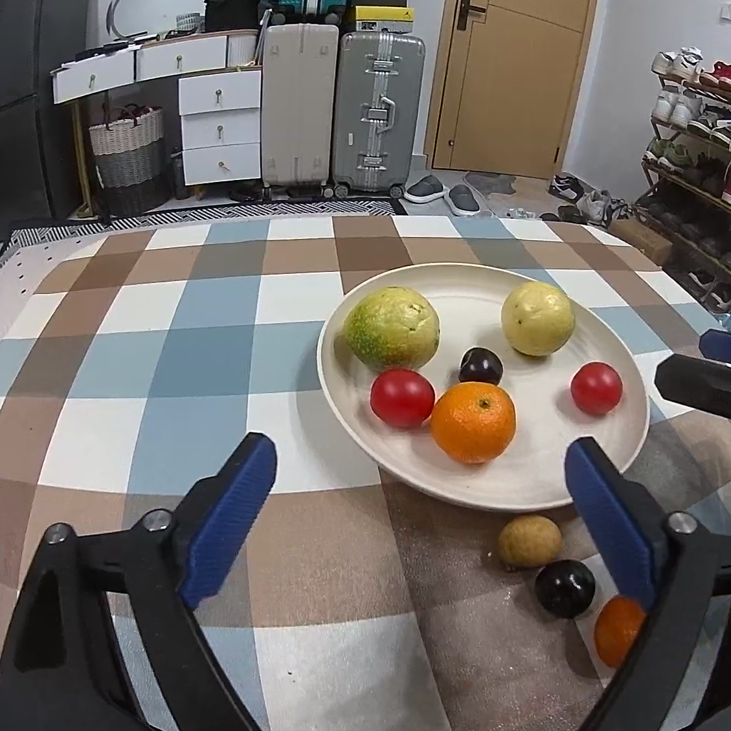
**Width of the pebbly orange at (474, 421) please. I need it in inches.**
1.5 in.

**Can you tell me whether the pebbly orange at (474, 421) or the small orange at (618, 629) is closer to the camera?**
The small orange.

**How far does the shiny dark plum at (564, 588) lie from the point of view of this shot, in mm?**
125 mm.

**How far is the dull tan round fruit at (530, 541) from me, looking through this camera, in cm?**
14.0 cm.

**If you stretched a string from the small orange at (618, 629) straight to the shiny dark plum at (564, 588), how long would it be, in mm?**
30 mm.

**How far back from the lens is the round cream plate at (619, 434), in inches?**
8.0 in.

